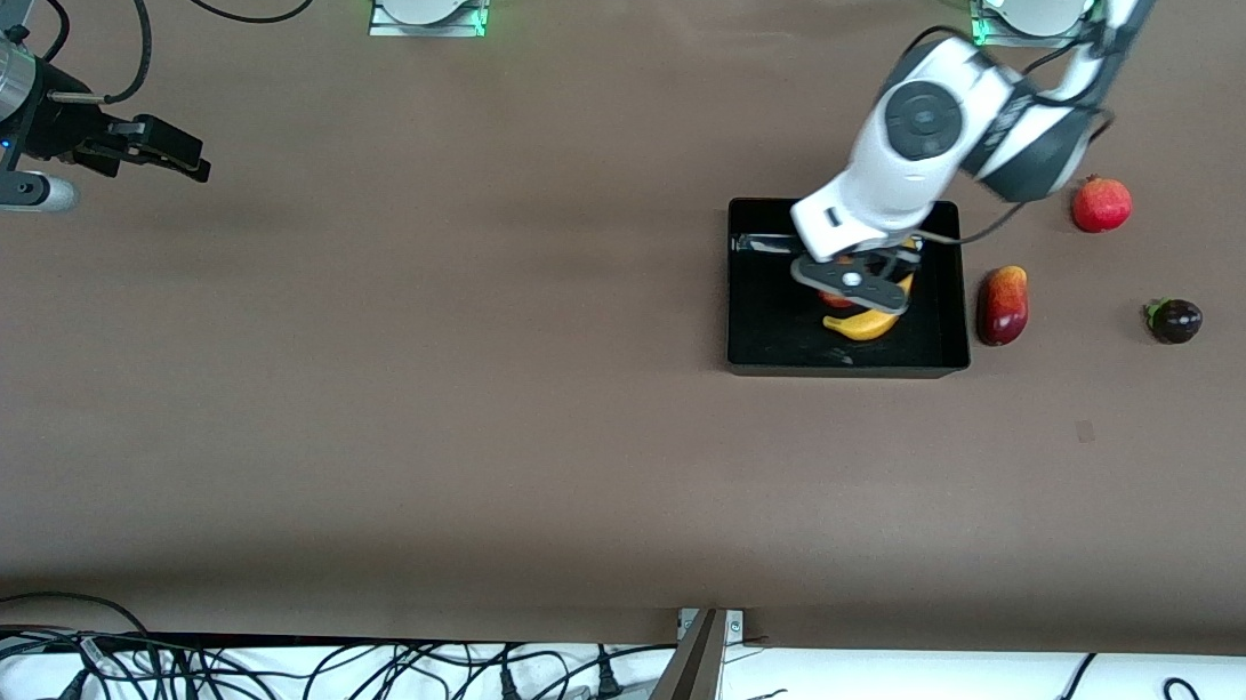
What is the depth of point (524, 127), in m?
1.21
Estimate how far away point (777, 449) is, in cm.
103.4
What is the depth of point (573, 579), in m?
0.98
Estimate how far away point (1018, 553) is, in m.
0.99
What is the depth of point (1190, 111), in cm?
120.9
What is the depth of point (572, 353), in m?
1.08
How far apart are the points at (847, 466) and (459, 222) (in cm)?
68.6
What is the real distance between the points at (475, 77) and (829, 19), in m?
0.60
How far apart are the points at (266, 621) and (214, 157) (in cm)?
71.4
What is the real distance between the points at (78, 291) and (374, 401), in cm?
49.6
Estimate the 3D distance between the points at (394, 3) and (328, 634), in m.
0.96
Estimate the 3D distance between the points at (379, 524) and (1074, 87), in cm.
97.8
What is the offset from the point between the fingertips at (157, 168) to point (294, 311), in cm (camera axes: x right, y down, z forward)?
-7.4, 15.2, 36.4
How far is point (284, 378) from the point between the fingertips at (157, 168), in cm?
41.7
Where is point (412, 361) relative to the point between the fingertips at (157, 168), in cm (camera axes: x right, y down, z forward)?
11.2, 22.4, 33.9
